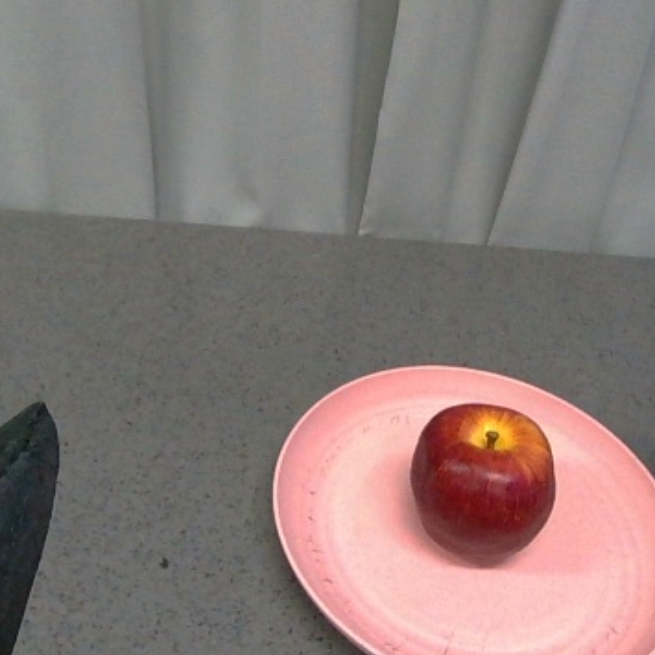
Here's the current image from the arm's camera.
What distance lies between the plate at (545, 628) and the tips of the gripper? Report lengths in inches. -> 13.3 inches.
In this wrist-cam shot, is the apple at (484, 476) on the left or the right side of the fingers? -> Right.
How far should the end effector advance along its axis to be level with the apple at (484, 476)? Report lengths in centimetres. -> 19.7 centimetres.
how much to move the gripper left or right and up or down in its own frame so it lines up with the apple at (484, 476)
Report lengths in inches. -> Right by 3.5 inches and down by 7.8 inches.
